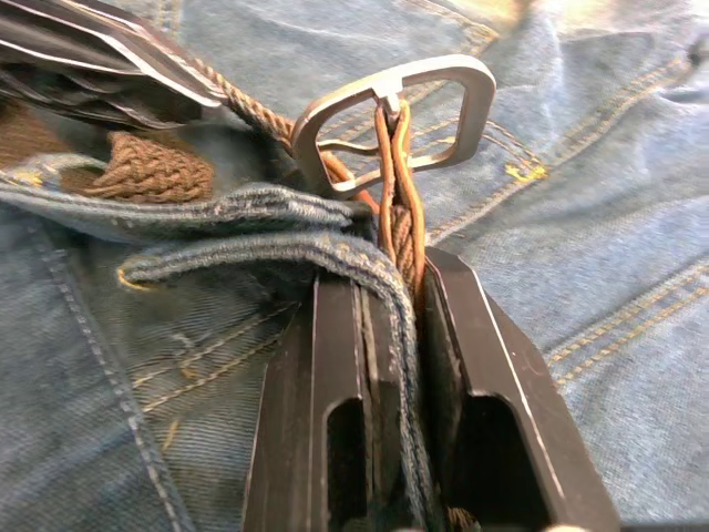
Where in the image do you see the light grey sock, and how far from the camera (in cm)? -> no light grey sock in view
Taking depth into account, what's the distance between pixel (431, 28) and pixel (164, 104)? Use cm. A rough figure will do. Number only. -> 15
